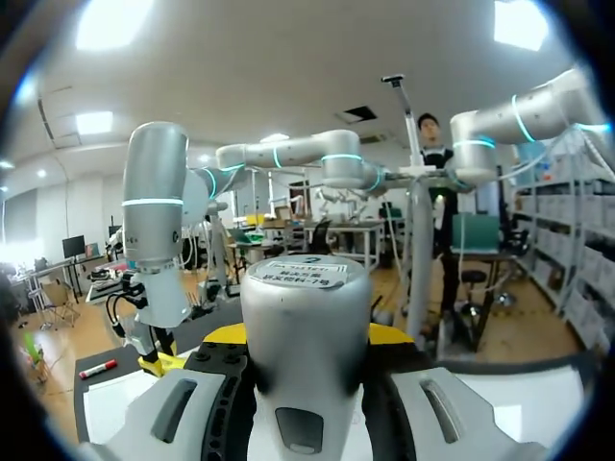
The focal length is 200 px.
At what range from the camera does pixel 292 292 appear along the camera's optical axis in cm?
6.3

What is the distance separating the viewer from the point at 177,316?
0.226 m

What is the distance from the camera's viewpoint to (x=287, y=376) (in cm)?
6.6

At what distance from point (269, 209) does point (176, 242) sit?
16.391 ft

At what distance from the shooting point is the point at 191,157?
3707 millimetres

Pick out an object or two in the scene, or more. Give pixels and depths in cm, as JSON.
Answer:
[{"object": "probe", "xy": [305, 307], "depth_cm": 6.2}, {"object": "white label", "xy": [303, 272], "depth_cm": 7.7}]

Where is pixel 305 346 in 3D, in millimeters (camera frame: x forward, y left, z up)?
(63, 3, -37)

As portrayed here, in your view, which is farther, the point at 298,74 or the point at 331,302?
the point at 298,74

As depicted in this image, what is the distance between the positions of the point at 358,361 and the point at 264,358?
0.039 m

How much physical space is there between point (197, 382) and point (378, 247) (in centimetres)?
364.6

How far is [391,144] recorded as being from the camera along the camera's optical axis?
426.3 cm

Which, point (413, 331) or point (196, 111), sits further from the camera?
point (196, 111)

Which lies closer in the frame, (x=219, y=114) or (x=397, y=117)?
(x=219, y=114)

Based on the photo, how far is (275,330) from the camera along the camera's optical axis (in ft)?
0.210

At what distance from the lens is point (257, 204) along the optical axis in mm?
4764

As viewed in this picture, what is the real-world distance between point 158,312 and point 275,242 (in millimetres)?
2046

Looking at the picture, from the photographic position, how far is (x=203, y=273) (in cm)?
345.8

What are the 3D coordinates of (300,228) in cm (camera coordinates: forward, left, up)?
(461.2, 28.0, 22.2)
